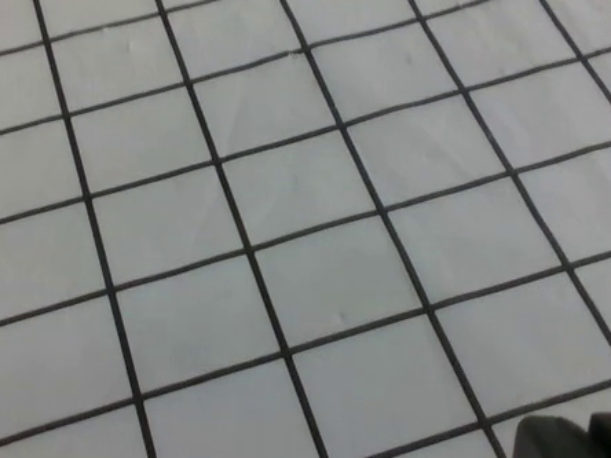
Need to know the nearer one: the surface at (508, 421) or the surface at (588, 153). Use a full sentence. Checking the surface at (508, 421) against the surface at (588, 153), the one with less depth is the surface at (508, 421).
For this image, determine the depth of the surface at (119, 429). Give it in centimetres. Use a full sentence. The distance from the camera to the surface at (119, 429) is 27.9 centimetres.
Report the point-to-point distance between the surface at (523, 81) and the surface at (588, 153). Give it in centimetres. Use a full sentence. The vector from the surface at (523, 81) to the surface at (588, 153) has a length of 4.2 centimetres.
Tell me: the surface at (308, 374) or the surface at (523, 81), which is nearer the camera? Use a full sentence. Comparing how far the surface at (308, 374) and the surface at (523, 81) are from the camera, the nearer is the surface at (308, 374).
